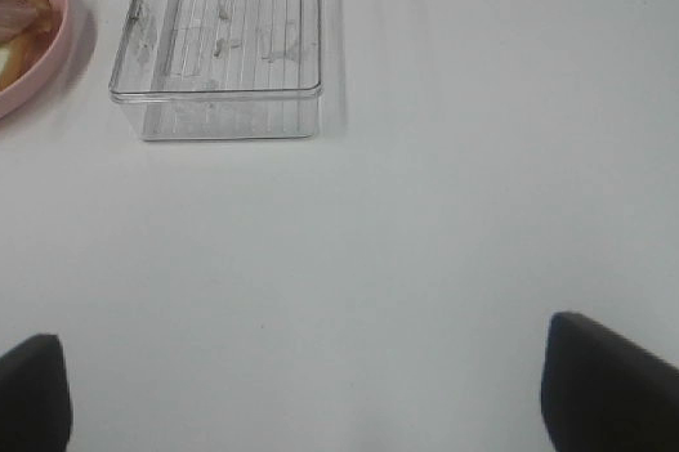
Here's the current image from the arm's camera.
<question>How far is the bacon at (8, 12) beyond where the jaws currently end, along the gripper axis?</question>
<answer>Approximately 38.6 cm.</answer>
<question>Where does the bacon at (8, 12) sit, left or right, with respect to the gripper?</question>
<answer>Left.</answer>
